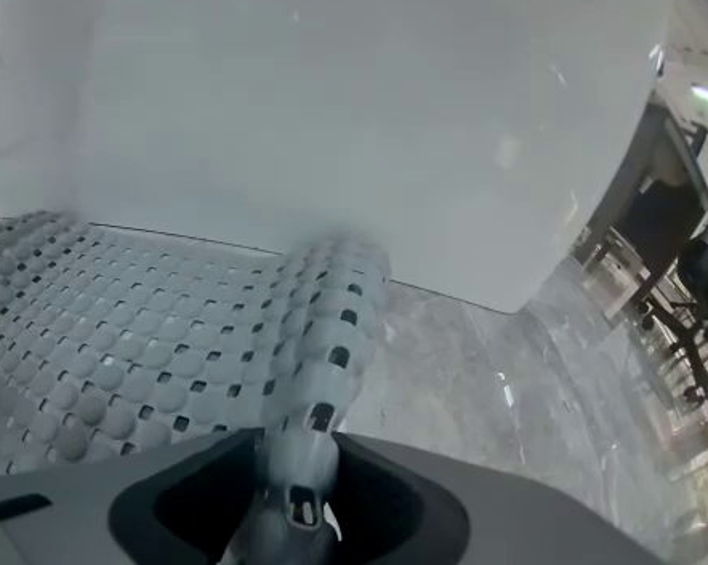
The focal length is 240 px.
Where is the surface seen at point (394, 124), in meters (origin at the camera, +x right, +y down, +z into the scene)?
(0.040, -0.137, 0.198)

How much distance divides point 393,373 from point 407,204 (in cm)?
16.1

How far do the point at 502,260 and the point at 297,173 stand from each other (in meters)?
0.250

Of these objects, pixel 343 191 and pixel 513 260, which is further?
pixel 513 260

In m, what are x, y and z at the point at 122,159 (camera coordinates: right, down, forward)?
(-0.240, -0.149, 0.176)

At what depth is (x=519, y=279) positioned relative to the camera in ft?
0.988

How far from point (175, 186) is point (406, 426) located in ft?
1.034

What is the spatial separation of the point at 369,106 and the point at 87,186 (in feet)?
1.110

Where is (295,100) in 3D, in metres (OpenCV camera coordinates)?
(-0.042, -0.157, 0.180)

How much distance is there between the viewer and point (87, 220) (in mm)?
202

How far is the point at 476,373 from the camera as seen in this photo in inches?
8.83

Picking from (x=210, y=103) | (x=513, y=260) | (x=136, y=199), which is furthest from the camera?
(x=513, y=260)

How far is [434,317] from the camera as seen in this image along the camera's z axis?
26.8 cm

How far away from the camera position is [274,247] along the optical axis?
0.858 feet

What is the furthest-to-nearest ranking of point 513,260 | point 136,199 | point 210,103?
point 513,260 → point 136,199 → point 210,103

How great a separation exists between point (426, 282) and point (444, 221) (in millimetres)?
76

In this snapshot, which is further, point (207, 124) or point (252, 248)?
point (252, 248)

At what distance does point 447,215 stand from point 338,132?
13.3 cm

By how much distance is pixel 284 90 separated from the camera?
0.174 metres

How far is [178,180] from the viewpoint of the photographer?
0.670 feet

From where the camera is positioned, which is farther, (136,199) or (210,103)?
(136,199)

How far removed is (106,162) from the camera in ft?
0.565

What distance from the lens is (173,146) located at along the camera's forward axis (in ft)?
0.601
